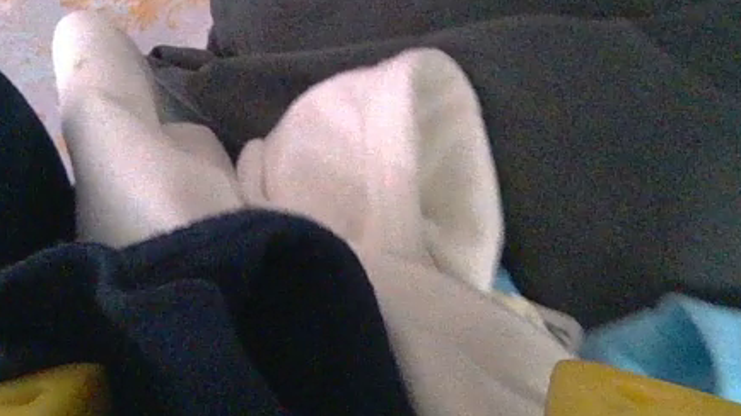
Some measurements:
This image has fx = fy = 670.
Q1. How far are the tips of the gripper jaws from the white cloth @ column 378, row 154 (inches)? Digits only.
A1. 2.3

